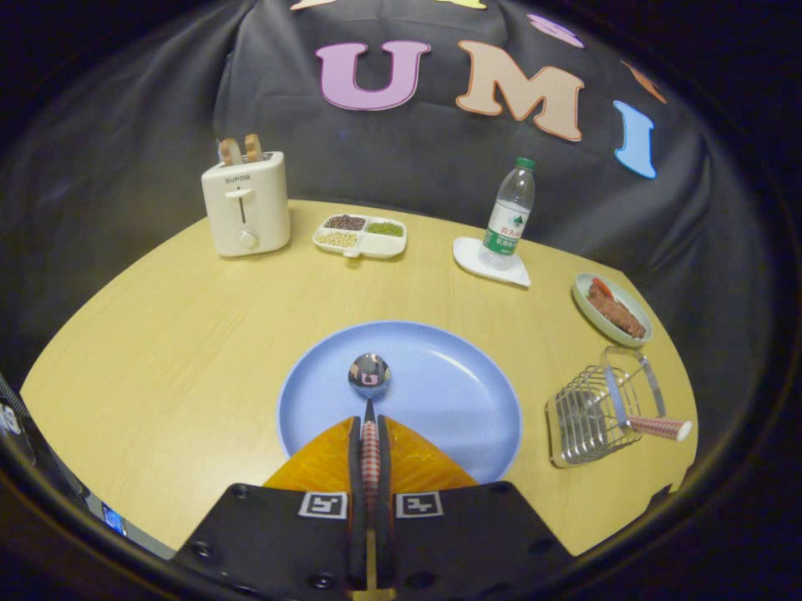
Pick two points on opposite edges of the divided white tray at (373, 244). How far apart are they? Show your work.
Physical size: about 16.1 cm
Opposite edges: (315, 232), (406, 241)
Size in the image = sqrt((406 - 315)^2 + (241 - 232)^2) = 91 px
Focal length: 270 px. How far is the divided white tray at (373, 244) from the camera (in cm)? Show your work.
Depth = focal length * physical size / size in the image = 270 * 16.1 / 91 = 47.8 cm
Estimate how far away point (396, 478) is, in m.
0.080
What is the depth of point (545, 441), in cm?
20.0
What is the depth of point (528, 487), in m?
0.160
